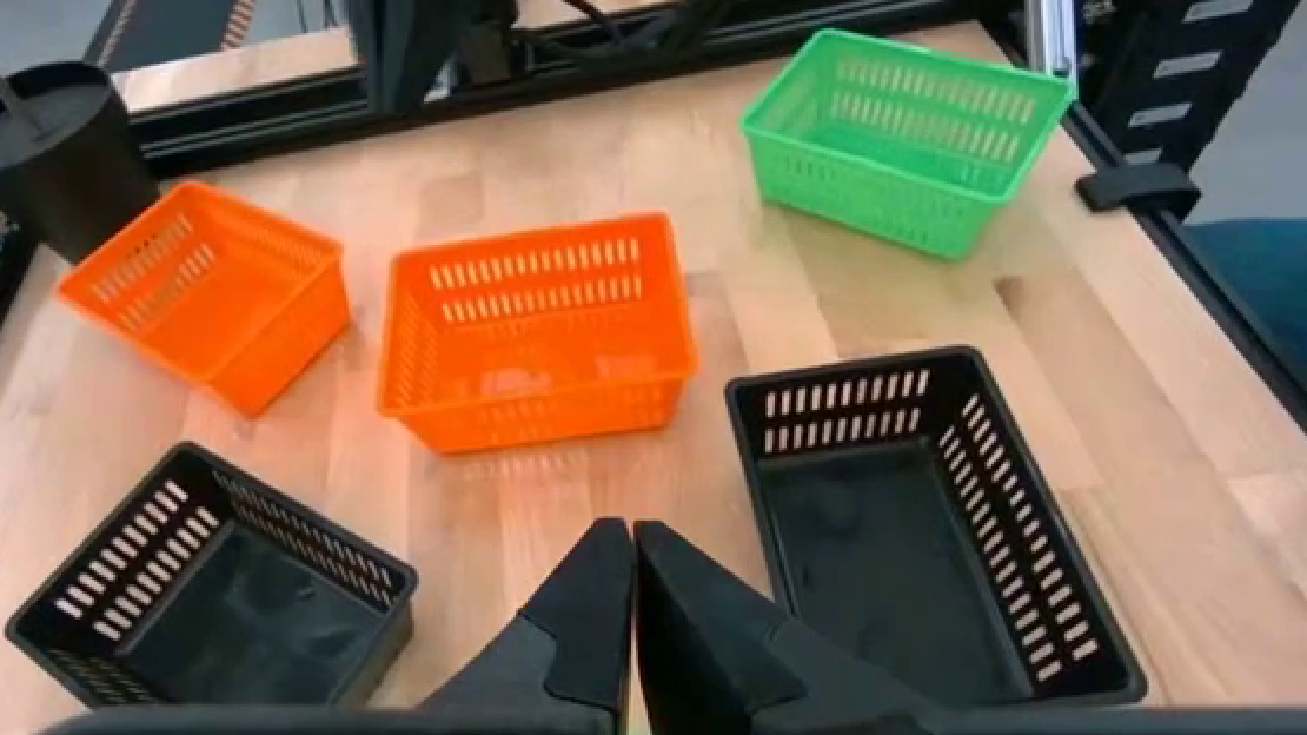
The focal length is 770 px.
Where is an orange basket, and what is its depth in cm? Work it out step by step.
Position in the image: (213, 283)
Edge pixels: (165, 364), (262, 210)
Apparent size = √((262 − 165)² + (364 − 210)²) = 182 px
Physical size ≈ 11.6 cm
Distance from the camera = focal length × physical size / apparent size = 770 × 11.6 / 182 = 49.1 cm
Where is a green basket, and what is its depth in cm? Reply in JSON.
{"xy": [898, 130], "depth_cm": 49.1}
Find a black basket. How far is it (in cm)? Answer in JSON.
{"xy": [217, 601], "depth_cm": 38.0}
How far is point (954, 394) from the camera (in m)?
0.342
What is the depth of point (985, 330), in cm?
40.3
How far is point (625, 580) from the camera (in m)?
0.085
